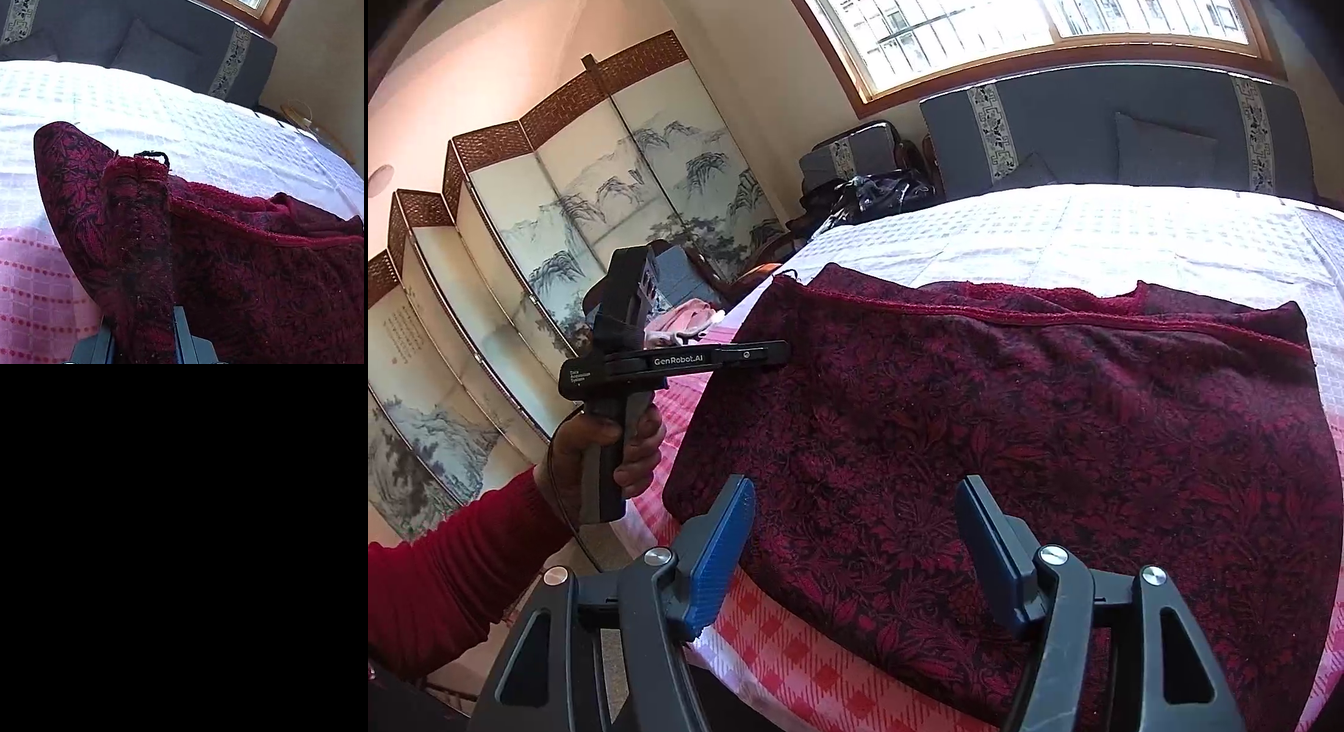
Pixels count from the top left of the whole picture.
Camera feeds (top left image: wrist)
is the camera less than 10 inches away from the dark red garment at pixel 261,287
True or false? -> True
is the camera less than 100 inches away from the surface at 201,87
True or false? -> True
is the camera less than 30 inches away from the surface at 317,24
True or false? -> False
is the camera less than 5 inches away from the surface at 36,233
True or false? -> False
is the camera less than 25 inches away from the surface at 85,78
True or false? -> True
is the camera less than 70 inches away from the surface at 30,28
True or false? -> True
